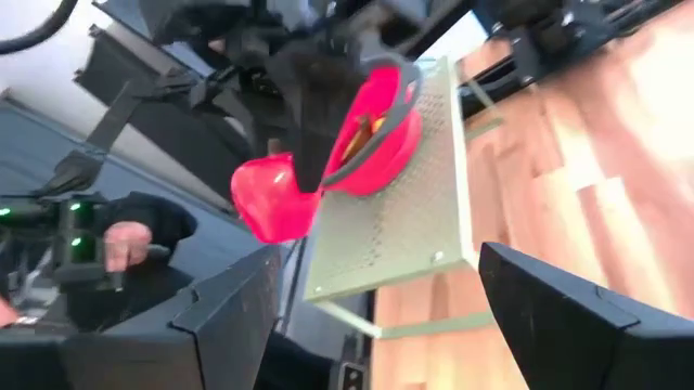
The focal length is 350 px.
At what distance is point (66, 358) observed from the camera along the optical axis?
0.034 metres

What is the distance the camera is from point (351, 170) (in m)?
0.372

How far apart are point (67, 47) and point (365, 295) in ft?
9.654

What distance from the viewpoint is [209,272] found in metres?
2.029

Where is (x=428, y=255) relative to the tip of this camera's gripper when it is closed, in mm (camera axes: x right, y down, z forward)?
(61, 39, 225)

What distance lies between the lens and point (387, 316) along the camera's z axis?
531mm

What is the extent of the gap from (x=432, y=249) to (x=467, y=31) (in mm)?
629

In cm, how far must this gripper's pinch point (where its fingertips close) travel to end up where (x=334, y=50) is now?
13.1

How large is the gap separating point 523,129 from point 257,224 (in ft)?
1.501

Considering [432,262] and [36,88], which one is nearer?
[432,262]

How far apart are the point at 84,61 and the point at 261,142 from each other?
3.030 metres

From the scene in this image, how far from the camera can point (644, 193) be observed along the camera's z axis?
0.365m

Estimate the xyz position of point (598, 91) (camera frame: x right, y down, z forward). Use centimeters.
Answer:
(32.7, -13.8, 46.6)

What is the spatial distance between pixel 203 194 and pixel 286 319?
1.613 metres

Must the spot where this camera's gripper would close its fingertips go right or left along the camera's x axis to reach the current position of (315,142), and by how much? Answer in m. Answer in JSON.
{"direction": "left", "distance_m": 0.033}

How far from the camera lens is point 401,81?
371 millimetres

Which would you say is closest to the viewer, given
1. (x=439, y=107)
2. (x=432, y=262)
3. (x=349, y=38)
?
(x=349, y=38)

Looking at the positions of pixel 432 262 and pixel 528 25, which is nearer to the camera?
pixel 432 262

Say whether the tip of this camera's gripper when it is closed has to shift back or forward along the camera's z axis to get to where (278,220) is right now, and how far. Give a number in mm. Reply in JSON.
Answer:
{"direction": "forward", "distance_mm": 101}

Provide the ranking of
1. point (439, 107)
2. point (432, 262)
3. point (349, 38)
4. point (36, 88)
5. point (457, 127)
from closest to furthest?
point (349, 38) < point (432, 262) < point (457, 127) < point (439, 107) < point (36, 88)

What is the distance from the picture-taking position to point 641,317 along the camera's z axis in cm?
6.2

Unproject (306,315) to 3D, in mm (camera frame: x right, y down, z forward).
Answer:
(-282, 720, 2087)

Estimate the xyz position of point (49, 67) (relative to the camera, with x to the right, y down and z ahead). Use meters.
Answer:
(-2.213, -0.924, 2.524)

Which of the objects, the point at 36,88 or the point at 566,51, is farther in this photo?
the point at 36,88

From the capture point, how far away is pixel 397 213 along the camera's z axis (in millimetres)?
399

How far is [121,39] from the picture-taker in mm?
2358
